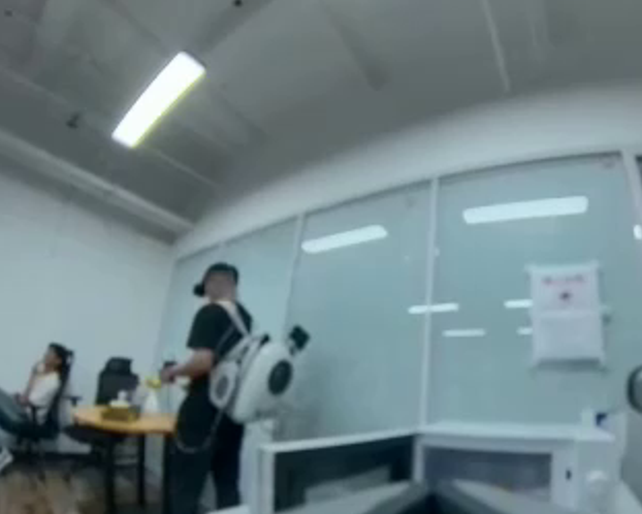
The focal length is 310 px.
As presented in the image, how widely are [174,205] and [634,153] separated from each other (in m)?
4.302

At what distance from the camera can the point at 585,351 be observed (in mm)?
921

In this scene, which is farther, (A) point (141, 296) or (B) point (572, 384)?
(A) point (141, 296)

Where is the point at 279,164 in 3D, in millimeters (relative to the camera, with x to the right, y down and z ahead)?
(-396, -858, 3048)

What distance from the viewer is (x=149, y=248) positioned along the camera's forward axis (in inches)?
146.81

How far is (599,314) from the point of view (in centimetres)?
94.0

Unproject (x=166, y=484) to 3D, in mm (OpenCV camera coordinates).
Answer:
(-1155, 1411, 1779)

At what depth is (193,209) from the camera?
13.092 feet

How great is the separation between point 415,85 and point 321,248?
1498mm

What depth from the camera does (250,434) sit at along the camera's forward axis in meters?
1.977

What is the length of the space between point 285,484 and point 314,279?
5.801 feet

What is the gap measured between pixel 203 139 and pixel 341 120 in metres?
1.670

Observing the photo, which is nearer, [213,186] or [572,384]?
[572,384]

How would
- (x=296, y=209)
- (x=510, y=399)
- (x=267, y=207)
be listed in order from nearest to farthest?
(x=510, y=399) → (x=296, y=209) → (x=267, y=207)

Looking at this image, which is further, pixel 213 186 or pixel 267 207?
pixel 213 186

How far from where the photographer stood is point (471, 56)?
213.9 cm

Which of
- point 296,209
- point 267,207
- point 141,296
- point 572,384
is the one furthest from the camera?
point 141,296

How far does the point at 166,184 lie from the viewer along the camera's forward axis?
3.852 m

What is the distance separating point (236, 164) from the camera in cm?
366.9

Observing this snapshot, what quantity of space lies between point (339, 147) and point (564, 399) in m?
2.357

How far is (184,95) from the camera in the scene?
3.082m

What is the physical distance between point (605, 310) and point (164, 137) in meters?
4.224

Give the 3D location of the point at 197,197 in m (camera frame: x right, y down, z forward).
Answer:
(-1.527, -0.754, 4.054)
